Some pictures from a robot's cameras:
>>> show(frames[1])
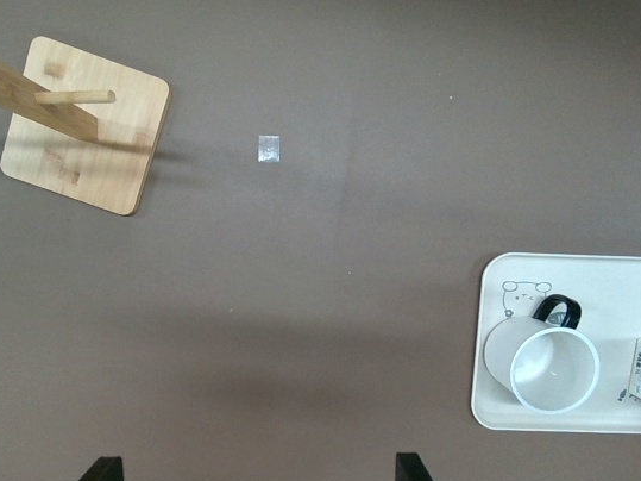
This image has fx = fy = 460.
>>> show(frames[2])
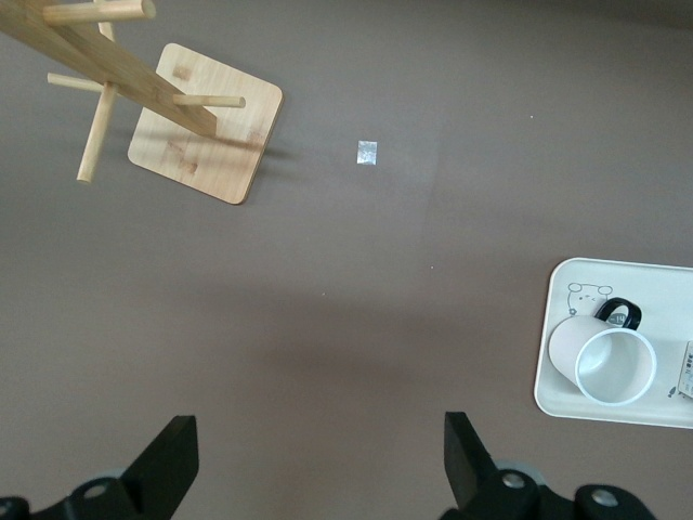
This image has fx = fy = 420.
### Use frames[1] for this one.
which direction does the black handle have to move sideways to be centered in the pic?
left

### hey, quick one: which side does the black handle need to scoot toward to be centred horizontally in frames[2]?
left

